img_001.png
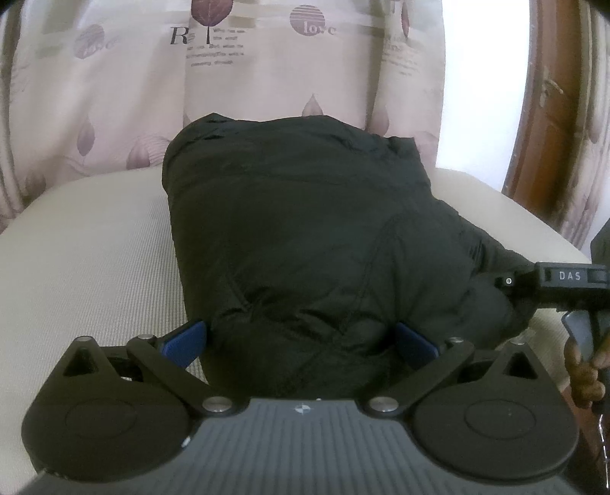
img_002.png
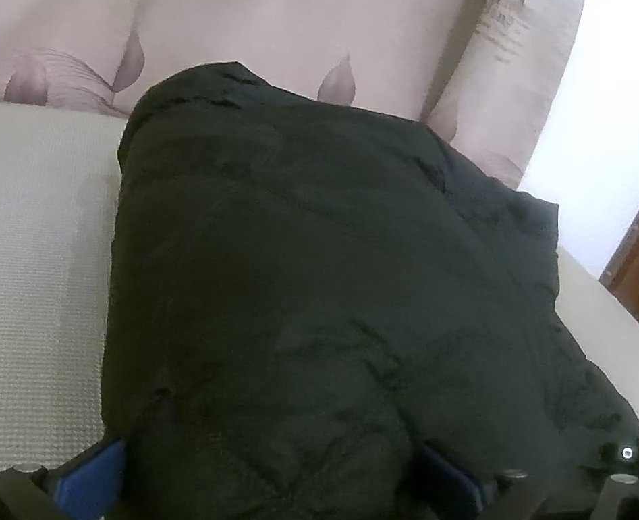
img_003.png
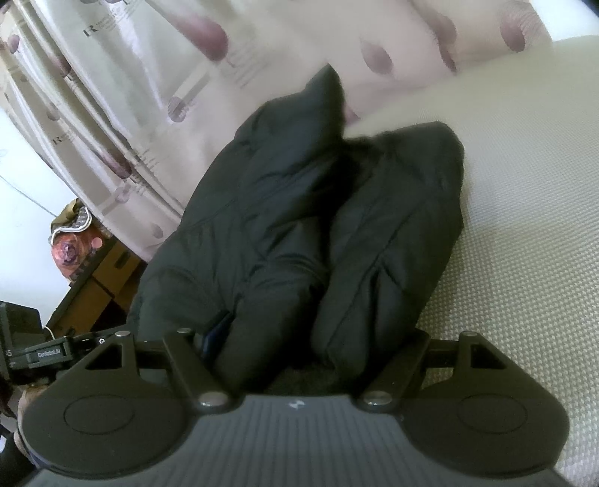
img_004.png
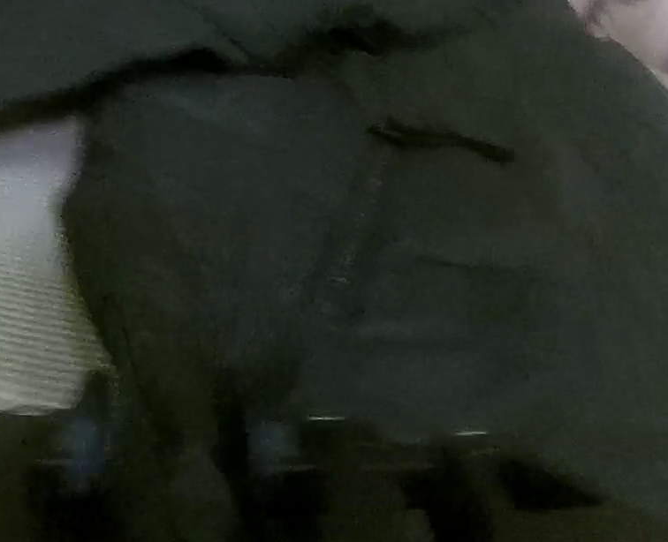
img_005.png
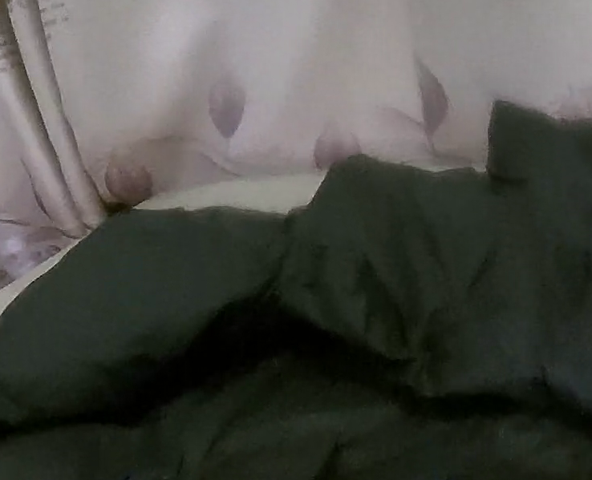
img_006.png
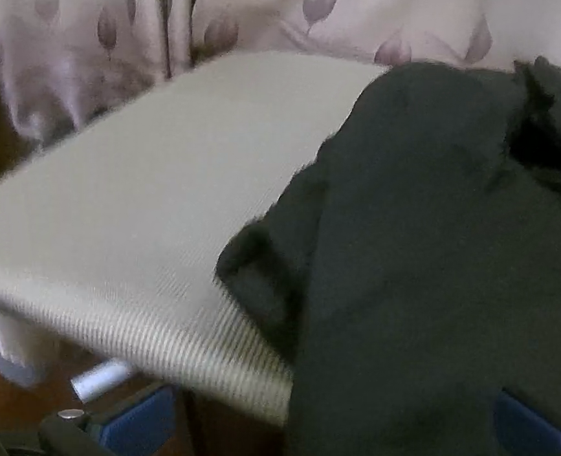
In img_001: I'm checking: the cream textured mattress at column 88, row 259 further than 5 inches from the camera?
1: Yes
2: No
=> 1
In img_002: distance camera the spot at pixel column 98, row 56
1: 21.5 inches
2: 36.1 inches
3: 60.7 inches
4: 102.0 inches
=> 1
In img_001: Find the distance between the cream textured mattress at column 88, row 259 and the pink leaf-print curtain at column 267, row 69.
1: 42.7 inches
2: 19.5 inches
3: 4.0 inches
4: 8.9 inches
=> 2
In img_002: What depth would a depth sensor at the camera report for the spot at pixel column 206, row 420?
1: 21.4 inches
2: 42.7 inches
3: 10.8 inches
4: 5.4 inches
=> 4
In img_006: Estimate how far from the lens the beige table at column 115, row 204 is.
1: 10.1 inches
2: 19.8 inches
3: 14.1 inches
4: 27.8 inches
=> 3
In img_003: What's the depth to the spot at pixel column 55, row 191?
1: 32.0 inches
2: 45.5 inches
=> 2
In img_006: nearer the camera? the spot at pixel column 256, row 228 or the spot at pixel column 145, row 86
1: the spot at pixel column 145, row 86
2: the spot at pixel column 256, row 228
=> 2
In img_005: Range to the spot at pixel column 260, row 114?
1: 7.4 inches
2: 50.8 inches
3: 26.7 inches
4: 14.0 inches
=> 3
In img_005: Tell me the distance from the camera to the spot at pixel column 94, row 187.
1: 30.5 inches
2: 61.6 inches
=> 1
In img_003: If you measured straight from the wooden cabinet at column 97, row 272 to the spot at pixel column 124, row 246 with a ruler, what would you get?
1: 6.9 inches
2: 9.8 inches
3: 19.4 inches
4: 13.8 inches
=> 1
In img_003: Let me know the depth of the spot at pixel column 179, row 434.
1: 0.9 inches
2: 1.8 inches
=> 2
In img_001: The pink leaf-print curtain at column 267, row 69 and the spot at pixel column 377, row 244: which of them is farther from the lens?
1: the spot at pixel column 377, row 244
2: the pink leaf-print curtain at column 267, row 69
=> 2
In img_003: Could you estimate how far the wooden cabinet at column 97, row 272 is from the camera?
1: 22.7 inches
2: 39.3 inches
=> 2
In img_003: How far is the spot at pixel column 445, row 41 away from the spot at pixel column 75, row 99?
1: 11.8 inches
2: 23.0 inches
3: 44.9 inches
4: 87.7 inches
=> 3
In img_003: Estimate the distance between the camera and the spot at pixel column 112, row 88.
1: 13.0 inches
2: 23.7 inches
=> 2
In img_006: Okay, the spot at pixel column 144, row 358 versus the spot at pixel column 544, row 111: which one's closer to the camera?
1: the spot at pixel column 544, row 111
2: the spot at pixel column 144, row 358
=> 2
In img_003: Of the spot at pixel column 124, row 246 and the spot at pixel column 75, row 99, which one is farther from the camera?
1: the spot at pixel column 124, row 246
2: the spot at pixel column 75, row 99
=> 1
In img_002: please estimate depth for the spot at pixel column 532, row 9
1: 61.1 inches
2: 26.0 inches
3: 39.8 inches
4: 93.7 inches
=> 2
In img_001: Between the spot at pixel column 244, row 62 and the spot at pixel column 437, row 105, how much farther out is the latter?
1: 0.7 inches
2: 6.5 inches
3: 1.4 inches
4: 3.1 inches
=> 2
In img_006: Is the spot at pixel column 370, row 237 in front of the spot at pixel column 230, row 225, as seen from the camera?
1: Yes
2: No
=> 1
